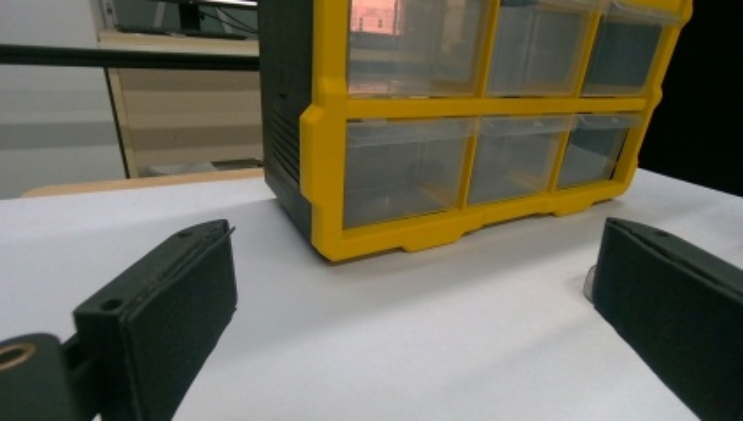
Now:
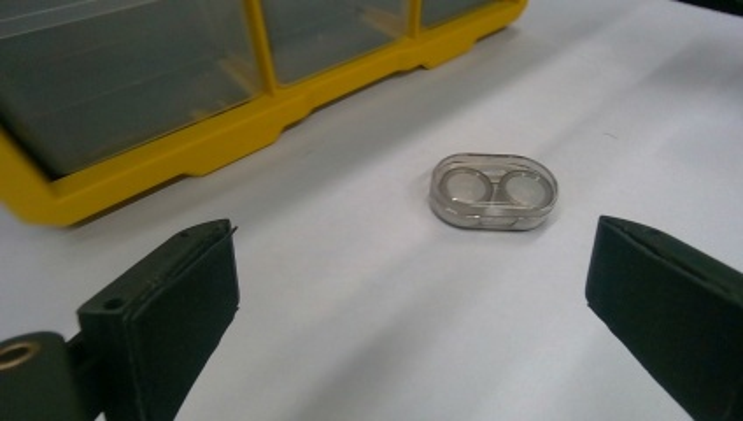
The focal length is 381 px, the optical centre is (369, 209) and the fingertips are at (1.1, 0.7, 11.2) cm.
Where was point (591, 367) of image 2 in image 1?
out of view
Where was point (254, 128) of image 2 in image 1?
[448, 228]
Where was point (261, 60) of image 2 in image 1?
[463, 186]
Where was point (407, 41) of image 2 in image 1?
[545, 194]
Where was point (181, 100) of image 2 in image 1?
[398, 203]
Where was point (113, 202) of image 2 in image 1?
[363, 252]
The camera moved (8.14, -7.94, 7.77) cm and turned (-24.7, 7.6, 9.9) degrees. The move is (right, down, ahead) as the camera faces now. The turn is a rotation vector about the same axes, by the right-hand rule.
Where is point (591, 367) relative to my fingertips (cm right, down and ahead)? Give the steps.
In image 1: out of view, so can't triangulate
Depth ≈ 14.5 cm
Right of the camera = (x - centre x) * depth / focal length = (591 - 369) * 14.5 / 381 = 8.4 cm
Down from the camera = (y - centre y) * depth / focal length = (367 - 209) * 14.5 / 381 = 6.0 cm
From the fingertips = (right, down, depth) - fingertips = (8.4, 6.0, 14.5) - (1.1, 0.7, 11.2) = (7.3, 5.3, 3.3) cm
Between the fingers? no
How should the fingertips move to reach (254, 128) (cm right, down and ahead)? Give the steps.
In image 1: (448, 228)
Lens distortion: small
Corrected for the turn = (448, 228) rotated by (24.7, -7.6, -9.9) degrees = (387, 47)
Parallax in x = 387 - 254 = 133 px
Pixels from centre = 387 - 369 = 18 px
Depth = (focal length * move right - pixels from centre * move ahead) / parallax = (381 * 8.14 - 18 * 7.77) / 133 = (3101.34 - 139.86) / 133 = 2961.48 / 133 = 22.3 cm
Right of the camera = (x - centre x) * depth / focal length = (254 - 369) * 22.3 / 381 = -6.7 cm
Down from the camera = (y - centre y) * depth / focal length = (128 - 209) * 22.3 / 381 = -4.7 cm
From the fingertips = (right, down, depth) - fingertips = (-6.7, -4.7, 22.3) - (1.1, 0.7, 11.2) = (-7.8, -5.4, 11.1) cm
Between the fingers? no
